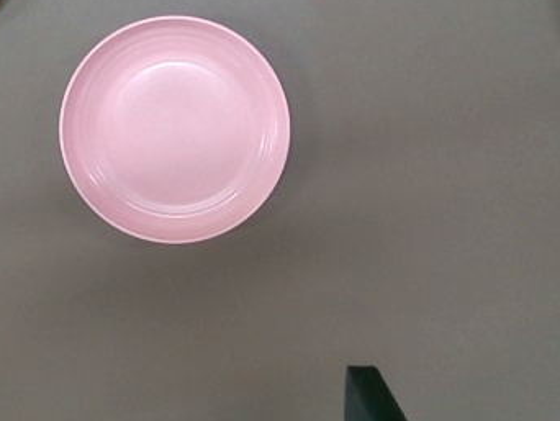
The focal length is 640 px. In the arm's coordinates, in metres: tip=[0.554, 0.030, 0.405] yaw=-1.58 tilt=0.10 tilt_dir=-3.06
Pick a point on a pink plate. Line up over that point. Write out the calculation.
Pink plate: at (174, 113)
Where the gripper would land: (183, 124)
Error right in the picture ≈ -0.008 m
Error up in the picture ≈ 0.010 m
Picture right, in the arm's axes = (cos(yaw), sin(yaw)) = (cos(-1.58), sin(-1.58)) = (-0.009, -1.000)
Picture up, in the arm's axes = (-sin(yaw), cos(yaw)) = (1.000, -0.009)
Move = error right × picture right + error up × picture up = -0.008 × (-0.009, -1.000) + 0.010 × (1.000, -0.009) = (0.010, 0.008) m
Goal = tip + move = (0.554, 0.030) + (0.010, 0.008) = (0.564, 0.038) m
Length of the move = √(0.010² + 0.008²) = 0.013 m
Lined up before moving (within 0.02 m)? 0.013 < 0.02, so yes
